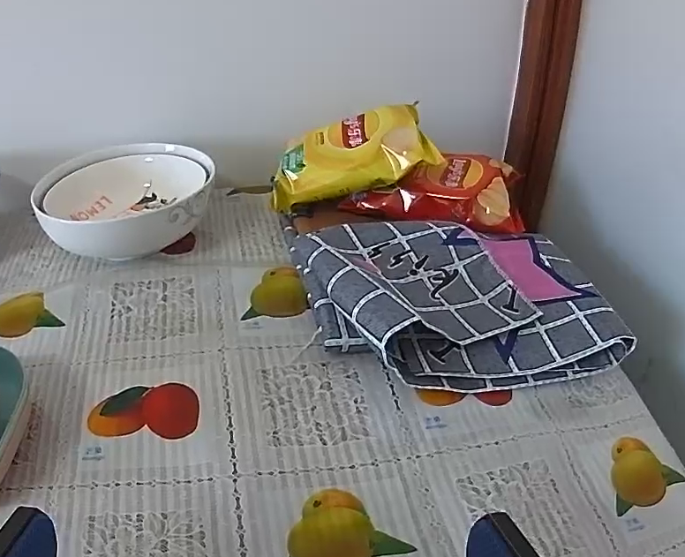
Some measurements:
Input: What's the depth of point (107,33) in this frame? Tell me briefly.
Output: That's 0.546 m.
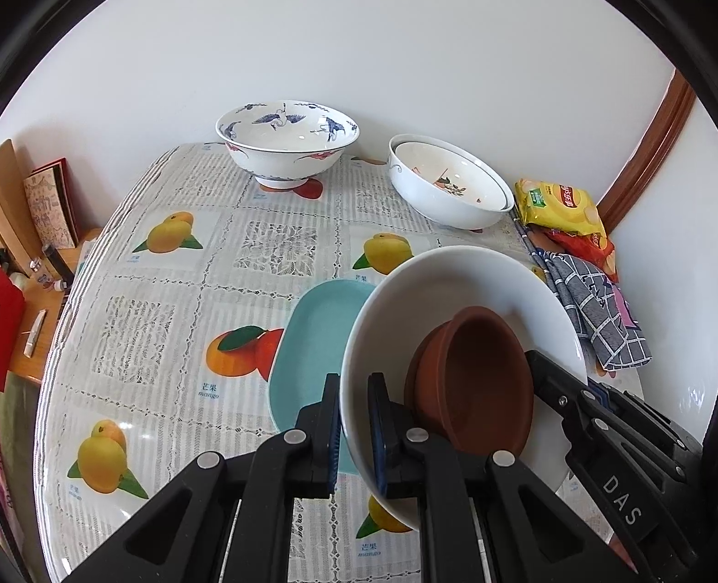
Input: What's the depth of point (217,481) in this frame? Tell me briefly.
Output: That's 0.053 m.
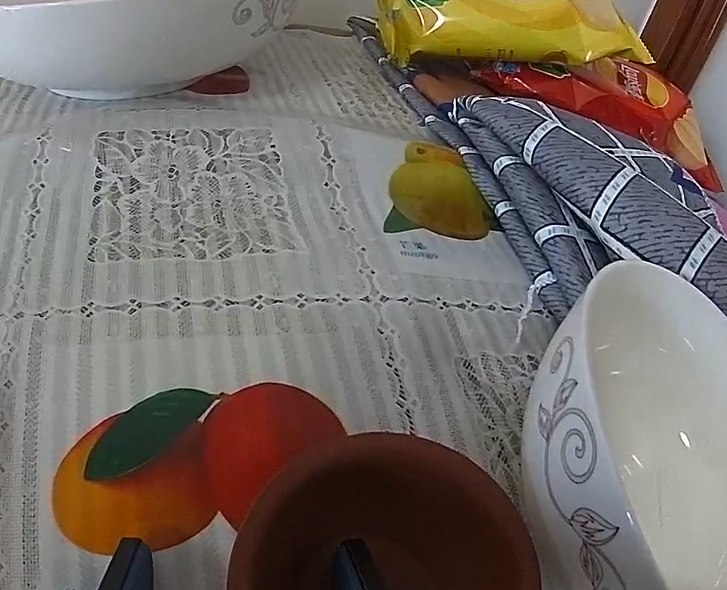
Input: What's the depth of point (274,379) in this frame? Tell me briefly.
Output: That's 0.150 m.
